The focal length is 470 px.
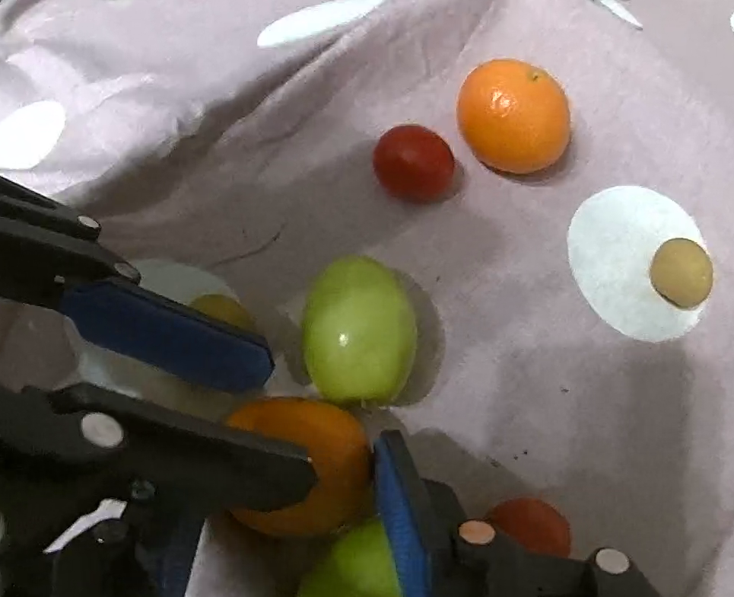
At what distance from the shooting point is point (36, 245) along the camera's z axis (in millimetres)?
91

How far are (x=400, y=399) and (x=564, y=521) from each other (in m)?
0.064

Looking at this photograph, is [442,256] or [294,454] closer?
[294,454]

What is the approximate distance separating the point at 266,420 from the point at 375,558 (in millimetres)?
44

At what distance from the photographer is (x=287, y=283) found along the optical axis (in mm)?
161

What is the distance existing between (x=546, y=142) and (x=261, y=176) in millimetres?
109

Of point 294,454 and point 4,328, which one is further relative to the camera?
point 4,328

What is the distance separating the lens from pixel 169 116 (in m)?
0.155

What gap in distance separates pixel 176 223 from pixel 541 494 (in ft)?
0.528

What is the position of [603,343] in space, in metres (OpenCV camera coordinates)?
(0.084, 0.014, 0.150)

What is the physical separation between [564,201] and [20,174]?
25.3 centimetres

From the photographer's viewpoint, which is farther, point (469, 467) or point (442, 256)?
point (442, 256)

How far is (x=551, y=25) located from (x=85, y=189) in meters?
0.224

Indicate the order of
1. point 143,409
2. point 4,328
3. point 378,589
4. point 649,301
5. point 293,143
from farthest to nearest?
point 293,143 → point 649,301 → point 4,328 → point 378,589 → point 143,409

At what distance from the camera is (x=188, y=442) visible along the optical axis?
73 mm

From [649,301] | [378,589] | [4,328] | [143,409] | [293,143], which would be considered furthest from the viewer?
[293,143]

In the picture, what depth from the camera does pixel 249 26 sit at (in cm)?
21.8

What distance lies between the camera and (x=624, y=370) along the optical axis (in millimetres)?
145

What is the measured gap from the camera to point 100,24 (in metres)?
0.239

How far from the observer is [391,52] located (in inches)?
7.23

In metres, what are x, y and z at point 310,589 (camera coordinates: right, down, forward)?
(-0.012, 0.074, 0.102)

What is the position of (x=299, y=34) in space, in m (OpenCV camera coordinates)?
(-0.026, -0.117, 0.182)

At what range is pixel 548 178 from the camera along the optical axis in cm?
17.8
